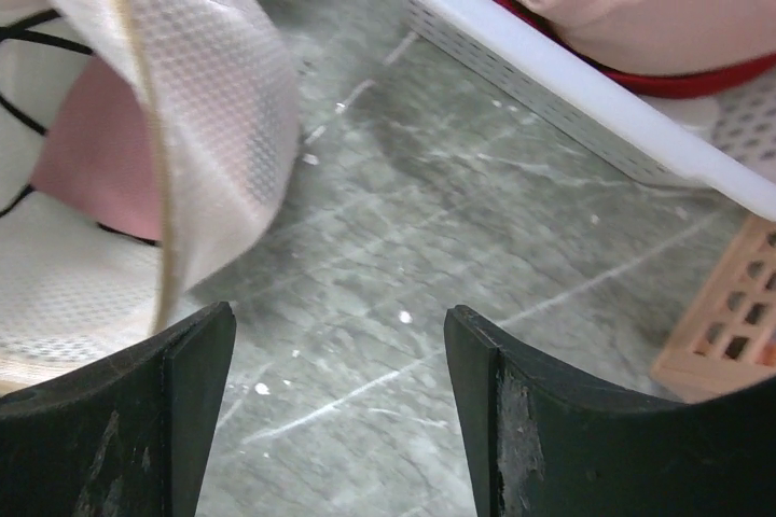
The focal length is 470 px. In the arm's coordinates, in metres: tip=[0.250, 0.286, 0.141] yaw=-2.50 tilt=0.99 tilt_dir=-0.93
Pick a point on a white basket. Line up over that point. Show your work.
White basket: at (739, 172)
Spot straight below the gripper: (350, 315)
Error right in the picture ≈ 0.156 m
Error up in the picture ≈ 0.055 m
Picture right, in the arm's axes = (cos(yaw), sin(yaw)) = (cos(-2.50), sin(-2.50)) = (-0.801, -0.598)
Picture up, in the arm's axes = (-sin(yaw), cos(yaw)) = (0.598, -0.801)
Move = error right × picture right + error up × picture up = 0.156 × (-0.801, -0.598) + 0.055 × (0.598, -0.801) = (-0.092, -0.137) m
New position = tip + move = (0.250, 0.286) + (-0.092, -0.137) = (0.158, 0.149) m
Distance to move = √((-0.092)² + (-0.137)²) = 0.165 m
Lined up to begin with (within 0.02 m)? 0.165 ≥ 0.02, so no
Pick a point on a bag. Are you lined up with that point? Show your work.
Bag: at (29, 291)
Spot straight below the gripper: (350, 315)
Error right in the picture ≈ -0.138 m
Error up in the picture ≈ 0.011 m
Picture right, in the arm's axes = (cos(yaw), sin(yaw)) = (cos(-2.50), sin(-2.50)) = (-0.801, -0.598)
Picture up, in the arm's axes = (-sin(yaw), cos(yaw)) = (0.598, -0.801)
Move = error right × picture right + error up × picture up = -0.138 × (-0.801, -0.598) + 0.011 × (0.598, -0.801) = (0.117, 0.074) m
New position = tip + move = (0.250, 0.286) + (0.117, 0.074) = (0.367, 0.360) m
Distance to move = √(0.117² + 0.074²) = 0.138 m
Lined up (within 0.02 m)? 0.138 ≥ 0.02, so no
